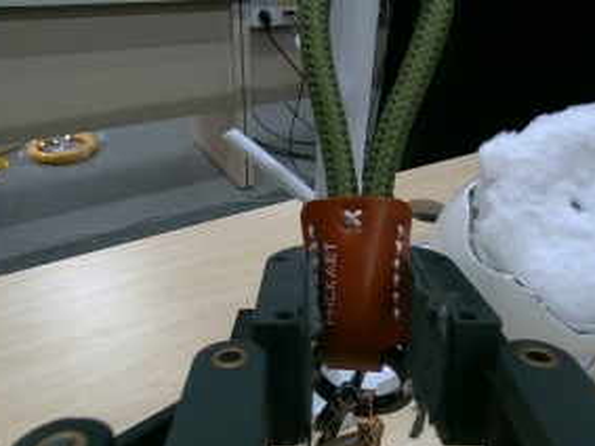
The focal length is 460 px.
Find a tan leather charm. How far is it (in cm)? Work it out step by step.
Location: (354, 228)
Opposite edges: (356, 198), (356, 369)
Span in pixels = 369 − 198 = 171 px
Actual span ≈ 3.6 cm
Distance from the camera = focal length × actual span / span in pixels = 460 × 3.6 / 171 = 9.7 cm
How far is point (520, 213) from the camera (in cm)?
25.0
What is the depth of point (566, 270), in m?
0.25
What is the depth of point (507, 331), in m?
0.26
